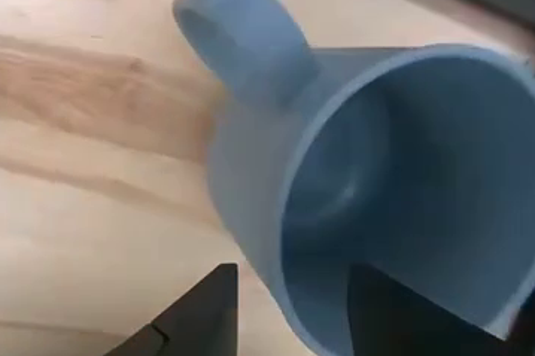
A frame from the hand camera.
sideways and vertical correction to aim the gripper at the grey mug?
Answer:
Right by 1.5 inches, then up by 0.5 inches.
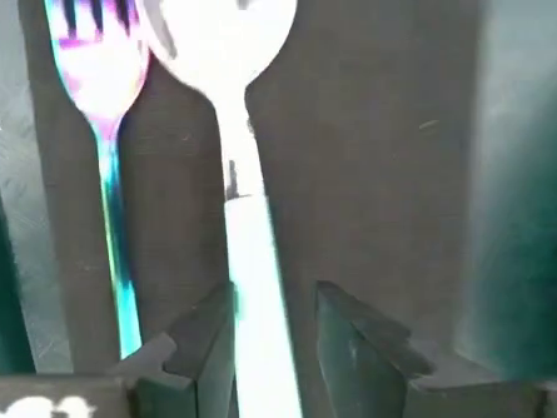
sideways and vertical correction to aim the gripper at the thin pale utensil handle @ (268,394)?
Answer:
Left by 0.1 inches, then down by 1.4 inches.
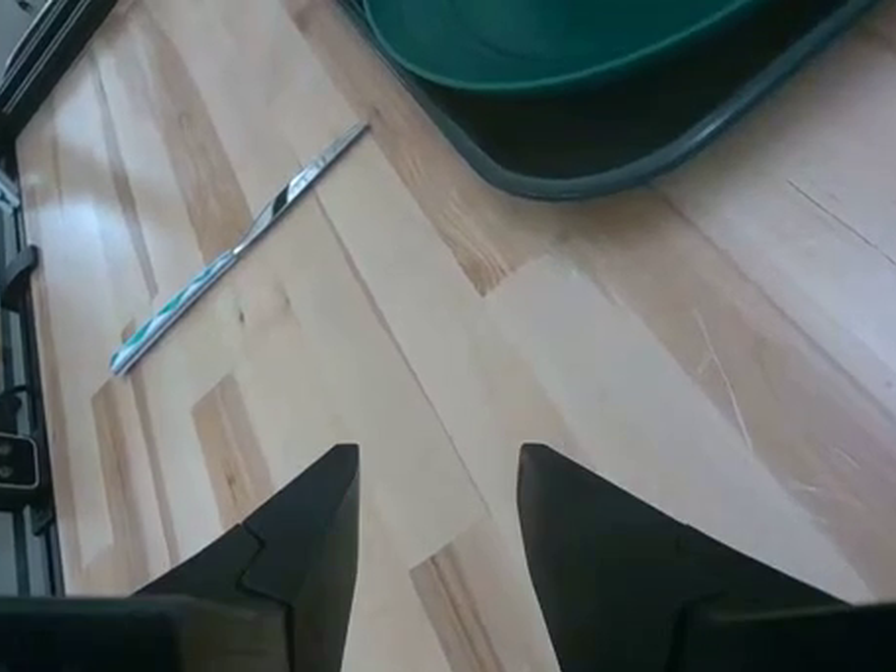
sideways and vertical correction to aim the gripper at the dark green tray @ (582,144)?
Answer:
Right by 2.7 inches, then up by 1.8 inches.
